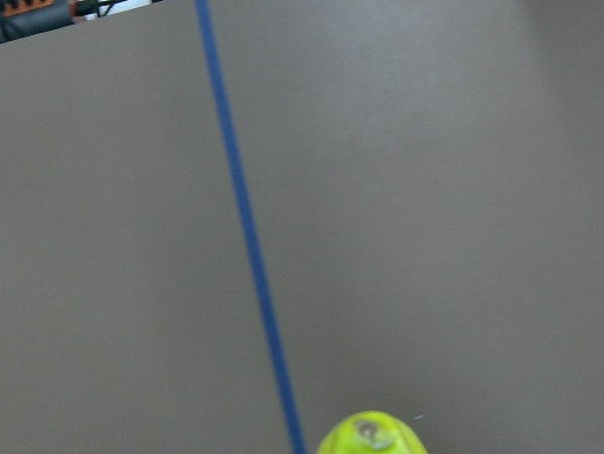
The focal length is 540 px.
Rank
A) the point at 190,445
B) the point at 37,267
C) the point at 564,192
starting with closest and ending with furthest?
the point at 564,192, the point at 190,445, the point at 37,267

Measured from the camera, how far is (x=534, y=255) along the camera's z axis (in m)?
0.362

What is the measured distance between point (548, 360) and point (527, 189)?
11.5 cm

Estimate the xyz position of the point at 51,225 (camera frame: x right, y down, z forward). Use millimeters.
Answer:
(-193, -2, 427)

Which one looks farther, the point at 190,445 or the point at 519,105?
the point at 190,445

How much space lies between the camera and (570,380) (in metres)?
0.354

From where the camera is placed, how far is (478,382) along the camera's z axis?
36.5 centimetres

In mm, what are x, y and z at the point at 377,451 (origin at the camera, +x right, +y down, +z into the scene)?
(17, 51, 125)

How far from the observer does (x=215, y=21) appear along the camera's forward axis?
1.353ft

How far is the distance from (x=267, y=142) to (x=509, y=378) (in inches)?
9.27

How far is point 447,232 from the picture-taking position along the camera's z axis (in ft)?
1.226

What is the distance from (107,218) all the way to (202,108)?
0.110 m

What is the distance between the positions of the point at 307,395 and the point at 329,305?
0.065 m

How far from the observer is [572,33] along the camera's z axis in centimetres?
36.6

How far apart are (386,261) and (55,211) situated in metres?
0.256

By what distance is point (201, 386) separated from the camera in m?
0.399

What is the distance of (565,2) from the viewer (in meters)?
0.368

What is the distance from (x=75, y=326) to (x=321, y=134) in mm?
234

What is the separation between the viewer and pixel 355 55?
0.392 m

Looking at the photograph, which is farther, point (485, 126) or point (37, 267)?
point (37, 267)

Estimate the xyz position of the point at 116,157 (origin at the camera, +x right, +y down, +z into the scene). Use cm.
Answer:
(-14.2, -5.4, 42.1)

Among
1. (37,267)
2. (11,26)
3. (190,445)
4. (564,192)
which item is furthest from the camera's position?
(11,26)

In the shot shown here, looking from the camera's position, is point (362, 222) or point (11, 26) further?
point (11, 26)
